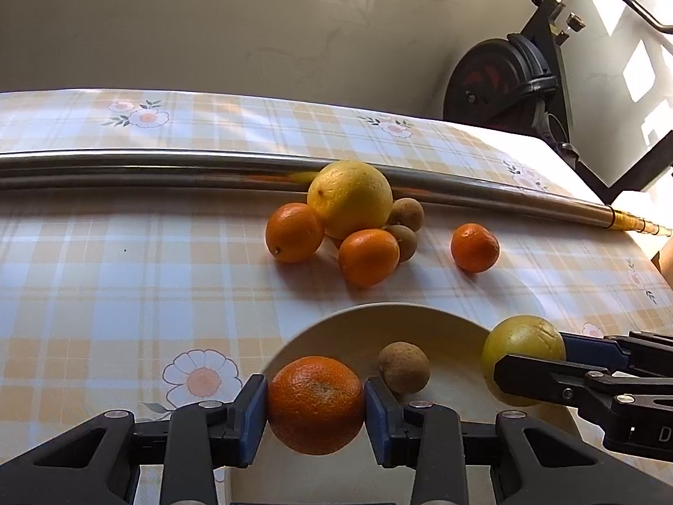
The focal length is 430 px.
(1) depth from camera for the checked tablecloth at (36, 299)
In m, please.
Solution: approx. 0.210 metres
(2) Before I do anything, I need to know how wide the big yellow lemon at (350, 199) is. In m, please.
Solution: approx. 0.054 metres
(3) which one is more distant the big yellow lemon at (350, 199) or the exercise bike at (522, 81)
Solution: the exercise bike
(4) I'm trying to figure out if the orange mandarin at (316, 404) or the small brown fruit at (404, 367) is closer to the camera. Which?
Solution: the orange mandarin
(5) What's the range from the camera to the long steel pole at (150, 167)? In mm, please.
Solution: approx. 278 millimetres
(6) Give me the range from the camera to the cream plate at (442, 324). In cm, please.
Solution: approx. 24.1 centimetres
